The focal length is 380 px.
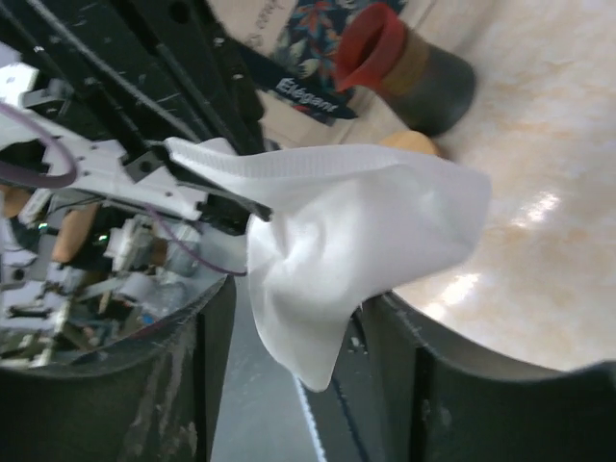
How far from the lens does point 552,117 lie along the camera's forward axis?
0.322 meters

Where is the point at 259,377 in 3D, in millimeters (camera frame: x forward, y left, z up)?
(580, 75, -221)

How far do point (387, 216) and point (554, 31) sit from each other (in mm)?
345

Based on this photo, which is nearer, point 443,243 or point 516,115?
point 443,243

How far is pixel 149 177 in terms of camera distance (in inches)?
19.46

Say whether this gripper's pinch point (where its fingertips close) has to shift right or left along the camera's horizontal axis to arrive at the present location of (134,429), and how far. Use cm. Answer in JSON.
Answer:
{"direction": "left", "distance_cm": 2.3}

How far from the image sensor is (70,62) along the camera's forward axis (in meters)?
0.148

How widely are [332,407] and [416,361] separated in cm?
40.4

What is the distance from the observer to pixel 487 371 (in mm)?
63

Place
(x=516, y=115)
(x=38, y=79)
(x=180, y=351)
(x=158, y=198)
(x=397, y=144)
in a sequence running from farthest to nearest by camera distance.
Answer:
(x=158, y=198) > (x=397, y=144) > (x=516, y=115) > (x=38, y=79) > (x=180, y=351)

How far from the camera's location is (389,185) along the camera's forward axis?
0.119m

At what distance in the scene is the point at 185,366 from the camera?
7.8 cm

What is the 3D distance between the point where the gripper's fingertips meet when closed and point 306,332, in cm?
1.8

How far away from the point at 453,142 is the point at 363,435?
0.323m

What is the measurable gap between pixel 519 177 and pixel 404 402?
31.5 cm

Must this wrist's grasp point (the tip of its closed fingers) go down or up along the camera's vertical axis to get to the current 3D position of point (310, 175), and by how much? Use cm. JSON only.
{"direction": "up", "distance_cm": 3.8}

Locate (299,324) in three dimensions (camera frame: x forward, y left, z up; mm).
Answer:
(144, 3, -35)

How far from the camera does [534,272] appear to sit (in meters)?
0.304

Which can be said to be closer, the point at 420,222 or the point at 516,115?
the point at 420,222

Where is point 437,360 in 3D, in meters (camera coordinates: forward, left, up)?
(0.072, -0.025, -0.024)

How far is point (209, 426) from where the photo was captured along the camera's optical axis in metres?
0.098

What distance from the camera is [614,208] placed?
271 mm

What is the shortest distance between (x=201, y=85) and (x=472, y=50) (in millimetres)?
379

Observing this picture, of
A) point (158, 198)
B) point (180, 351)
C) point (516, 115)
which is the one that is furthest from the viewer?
point (158, 198)

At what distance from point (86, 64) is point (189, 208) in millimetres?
375

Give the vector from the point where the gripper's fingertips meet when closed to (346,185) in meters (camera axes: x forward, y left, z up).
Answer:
(-0.028, -0.016, 0.036)
